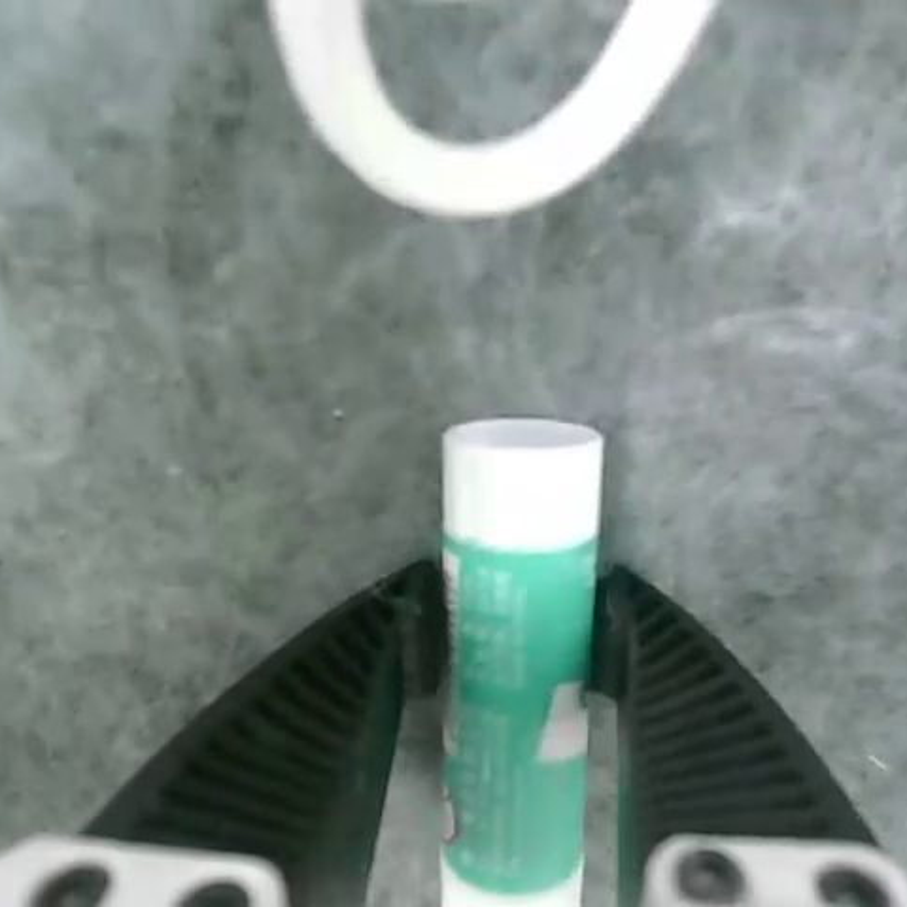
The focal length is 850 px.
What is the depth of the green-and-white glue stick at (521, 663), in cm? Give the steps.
Real span ≈ 1.9 cm
Opposite edges: (452, 662), (588, 664)
Span in pixels = √((588 − 452)² + (664 − 662)²) = 136 px
Distance from the camera = focal length × real span / span in pixels = 850 × 1.9 / 136 = 11.9 cm
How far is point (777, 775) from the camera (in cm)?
9.0
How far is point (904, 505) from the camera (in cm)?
11.5
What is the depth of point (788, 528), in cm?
11.6
